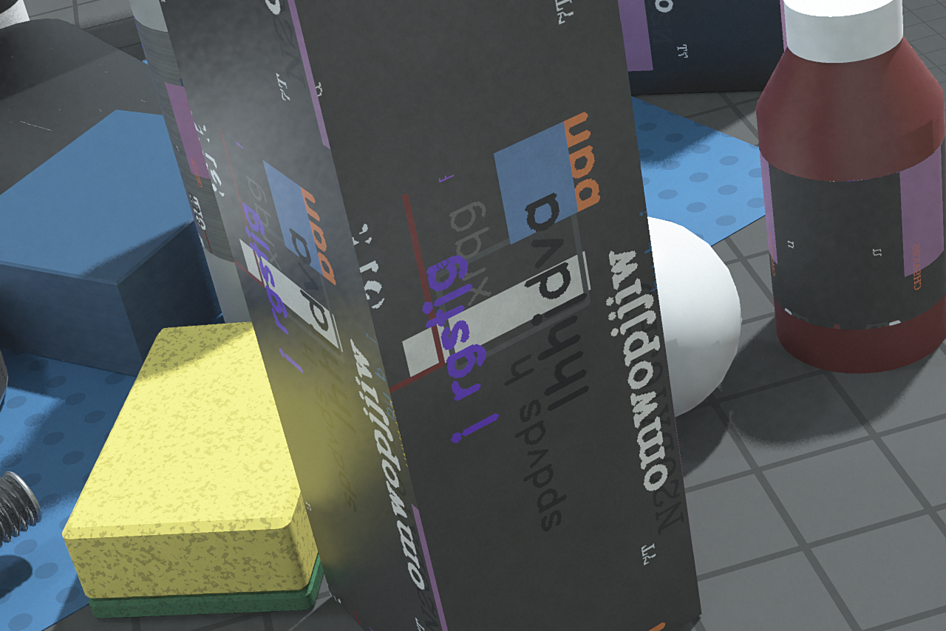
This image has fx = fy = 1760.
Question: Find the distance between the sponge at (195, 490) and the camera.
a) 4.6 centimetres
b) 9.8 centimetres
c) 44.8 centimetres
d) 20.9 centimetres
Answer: c

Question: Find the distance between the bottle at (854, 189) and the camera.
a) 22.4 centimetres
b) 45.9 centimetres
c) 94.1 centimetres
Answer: b

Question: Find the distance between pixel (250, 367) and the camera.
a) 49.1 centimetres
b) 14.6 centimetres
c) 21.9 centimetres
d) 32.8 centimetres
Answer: a

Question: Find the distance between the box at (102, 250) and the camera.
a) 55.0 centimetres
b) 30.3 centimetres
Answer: a

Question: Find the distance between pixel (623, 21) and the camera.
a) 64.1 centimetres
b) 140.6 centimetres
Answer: a

